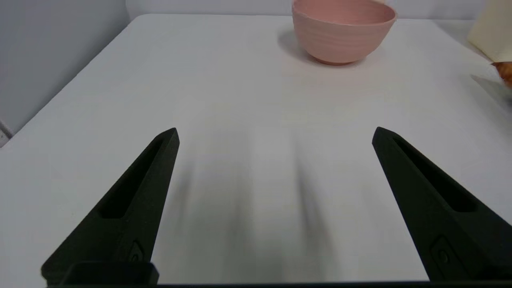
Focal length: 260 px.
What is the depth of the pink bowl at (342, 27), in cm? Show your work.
Actual span ≈ 12.5 cm
Edges: (295, 32), (388, 32)
Span in the image = 388 - 295 = 93 px
Depth = focal length × actual span / span in the image = 260 × 12.5 / 93 = 34.9 cm
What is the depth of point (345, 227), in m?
0.201
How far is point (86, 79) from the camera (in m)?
0.357
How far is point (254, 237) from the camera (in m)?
0.194
